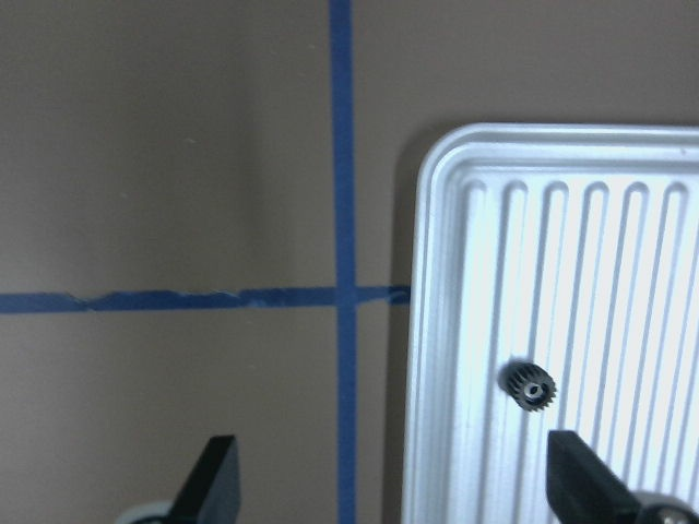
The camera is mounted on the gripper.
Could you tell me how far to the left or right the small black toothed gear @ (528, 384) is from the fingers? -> Right by 7.5 cm.
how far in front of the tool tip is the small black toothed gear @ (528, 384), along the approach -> 8.9 cm.
